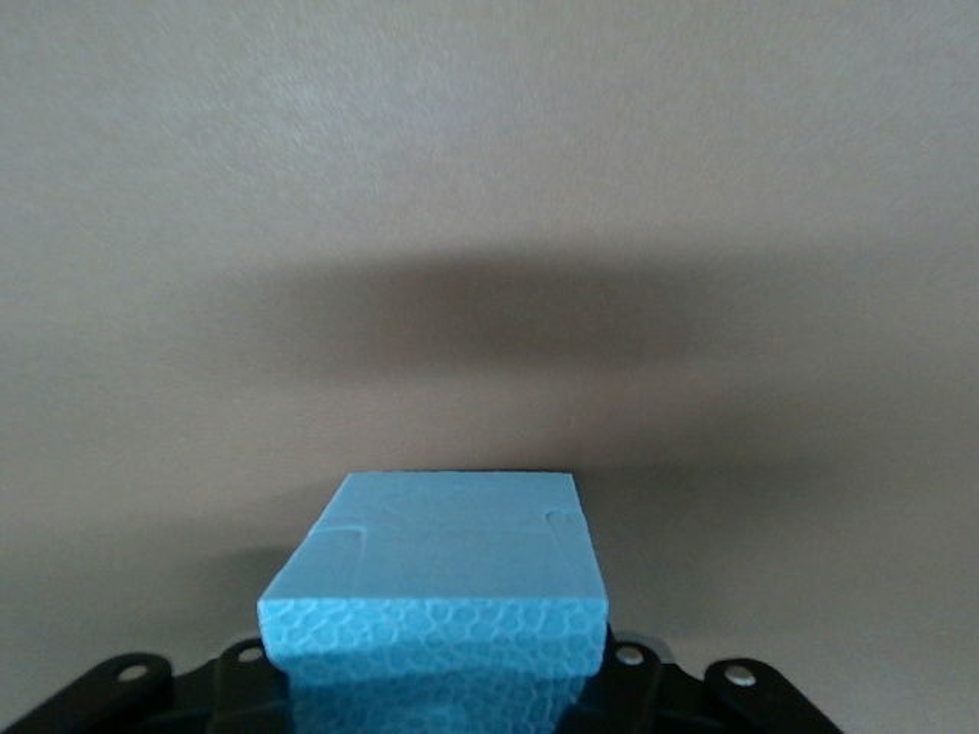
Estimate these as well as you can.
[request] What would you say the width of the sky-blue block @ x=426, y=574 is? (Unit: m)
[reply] 0.059 m
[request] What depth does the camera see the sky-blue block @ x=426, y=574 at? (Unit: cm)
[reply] 10.7 cm
